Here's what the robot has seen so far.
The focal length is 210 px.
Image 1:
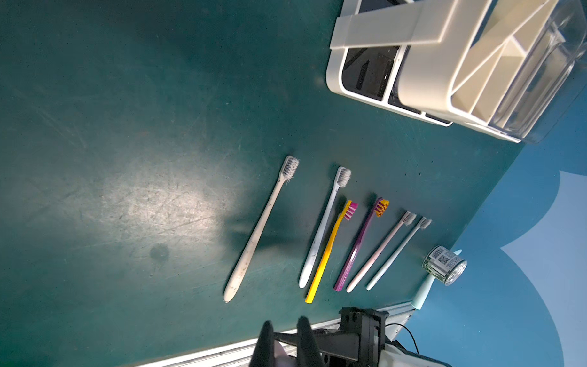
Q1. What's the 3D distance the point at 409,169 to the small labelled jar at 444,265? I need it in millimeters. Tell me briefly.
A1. Estimated: 324 millimetres.

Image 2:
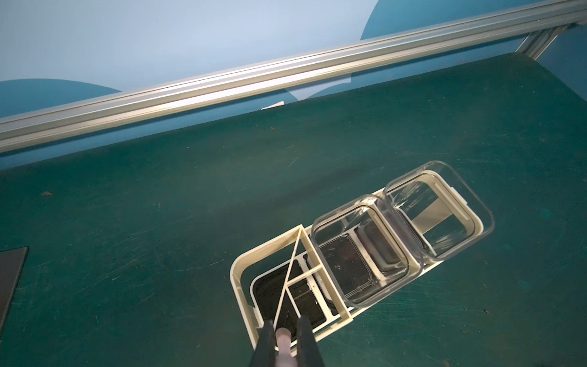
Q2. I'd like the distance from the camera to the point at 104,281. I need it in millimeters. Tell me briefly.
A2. About 261 millimetres from the camera.

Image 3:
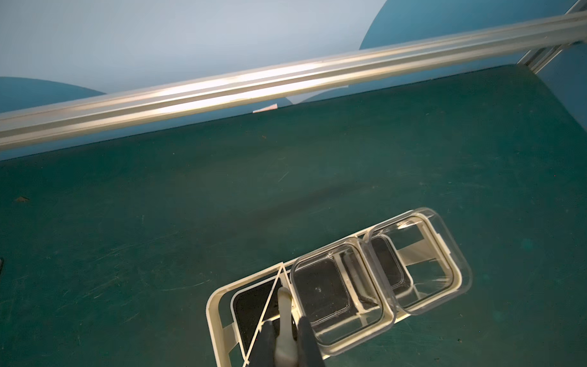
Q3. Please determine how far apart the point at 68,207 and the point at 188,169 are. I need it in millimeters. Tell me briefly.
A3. Roughly 179 millimetres in a straight line.

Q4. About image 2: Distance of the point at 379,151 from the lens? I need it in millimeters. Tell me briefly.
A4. The camera is 363 millimetres from the point at 379,151.

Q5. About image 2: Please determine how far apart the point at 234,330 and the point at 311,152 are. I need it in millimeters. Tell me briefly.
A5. I'd say 262 millimetres.

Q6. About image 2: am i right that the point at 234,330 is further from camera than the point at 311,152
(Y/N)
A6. N

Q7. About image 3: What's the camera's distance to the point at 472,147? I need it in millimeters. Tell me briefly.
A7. Maybe 383 millimetres.

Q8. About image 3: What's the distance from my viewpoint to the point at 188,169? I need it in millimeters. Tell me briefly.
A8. Close to 338 millimetres.

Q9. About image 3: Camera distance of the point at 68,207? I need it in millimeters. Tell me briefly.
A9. I'd estimate 302 millimetres.

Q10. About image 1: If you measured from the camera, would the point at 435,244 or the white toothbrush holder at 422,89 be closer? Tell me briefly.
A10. The white toothbrush holder at 422,89 sits closer.

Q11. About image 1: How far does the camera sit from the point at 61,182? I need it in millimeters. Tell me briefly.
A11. About 141 millimetres.

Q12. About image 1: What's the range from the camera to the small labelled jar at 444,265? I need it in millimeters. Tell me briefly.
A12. I'd estimate 523 millimetres.

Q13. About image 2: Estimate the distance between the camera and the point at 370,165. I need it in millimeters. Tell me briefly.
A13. The camera is 350 millimetres from the point at 370,165.

